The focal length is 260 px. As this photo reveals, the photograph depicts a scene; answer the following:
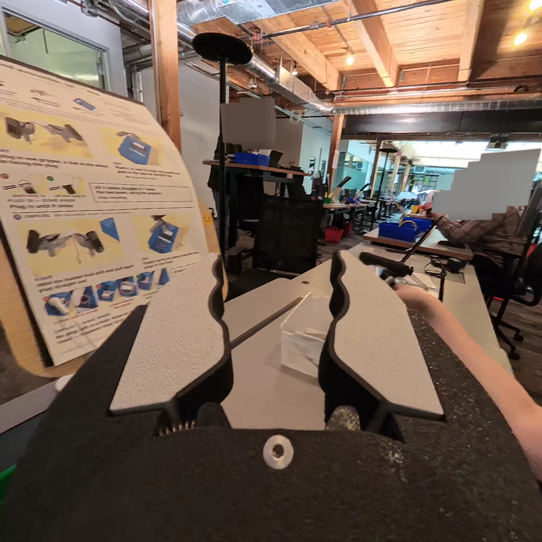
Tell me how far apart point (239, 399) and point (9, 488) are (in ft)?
1.537

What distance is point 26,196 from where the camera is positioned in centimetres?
32.4

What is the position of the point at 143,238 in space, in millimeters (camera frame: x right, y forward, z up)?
(-205, 430, 52)

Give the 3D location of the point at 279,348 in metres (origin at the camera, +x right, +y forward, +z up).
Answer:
(0.024, 0.627, -0.189)

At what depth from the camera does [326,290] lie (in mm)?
1078

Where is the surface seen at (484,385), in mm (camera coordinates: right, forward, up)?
(357, 413, -191)

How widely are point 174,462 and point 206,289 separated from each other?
0.058 meters

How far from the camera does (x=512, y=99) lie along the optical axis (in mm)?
4196

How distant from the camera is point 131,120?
483mm

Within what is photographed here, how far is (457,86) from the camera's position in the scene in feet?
15.325

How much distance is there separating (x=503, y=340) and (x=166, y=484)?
113.36 inches

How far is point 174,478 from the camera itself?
0.152 ft

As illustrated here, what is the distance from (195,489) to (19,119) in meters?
0.481

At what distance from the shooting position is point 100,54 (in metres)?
3.327

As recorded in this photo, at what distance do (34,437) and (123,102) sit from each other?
0.607 m

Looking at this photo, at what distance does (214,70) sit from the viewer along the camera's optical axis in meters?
4.910

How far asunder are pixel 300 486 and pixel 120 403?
44 mm

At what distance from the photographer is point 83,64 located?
339.1 cm
